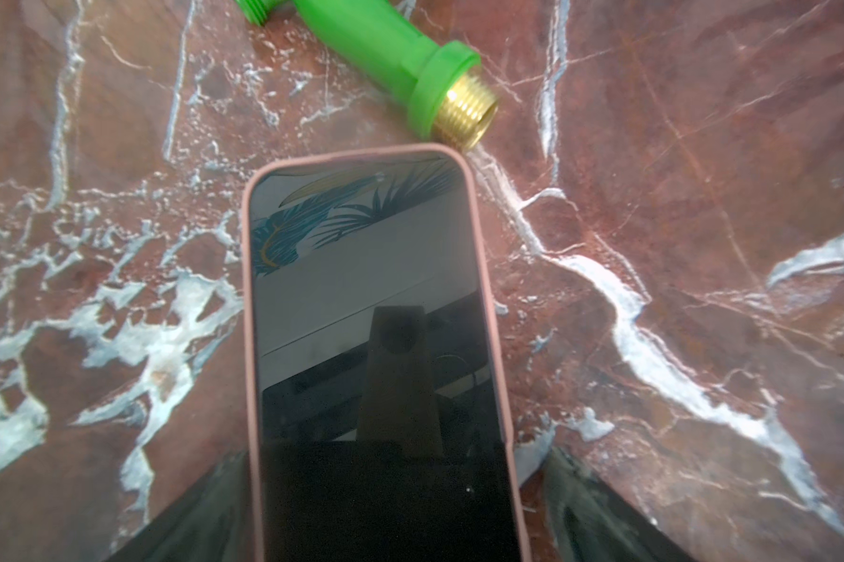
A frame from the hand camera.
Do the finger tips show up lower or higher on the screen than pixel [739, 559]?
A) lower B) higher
B) higher
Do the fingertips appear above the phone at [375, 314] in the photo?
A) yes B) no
B) no
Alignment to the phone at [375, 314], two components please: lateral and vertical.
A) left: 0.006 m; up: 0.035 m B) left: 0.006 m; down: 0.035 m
A) left: 0.006 m; up: 0.035 m
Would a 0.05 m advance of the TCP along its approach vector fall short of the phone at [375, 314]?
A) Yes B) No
B) No
